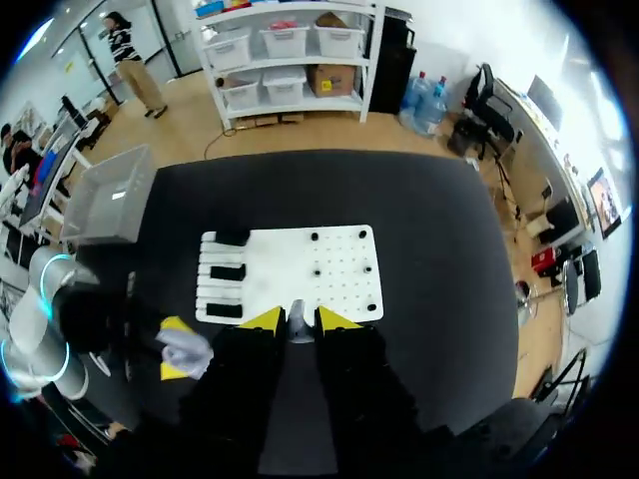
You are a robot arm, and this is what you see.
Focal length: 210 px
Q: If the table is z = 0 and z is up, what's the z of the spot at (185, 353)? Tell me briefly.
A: Measured up from the table, the spot at (185, 353) is at 167 mm.
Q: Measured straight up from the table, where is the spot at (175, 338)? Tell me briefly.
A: Measured up from the table, the spot at (175, 338) is at 174 mm.
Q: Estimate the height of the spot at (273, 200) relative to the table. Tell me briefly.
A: The spot at (273, 200) is 0 mm above the table.
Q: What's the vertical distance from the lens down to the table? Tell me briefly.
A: The camera is 327 mm above the table.
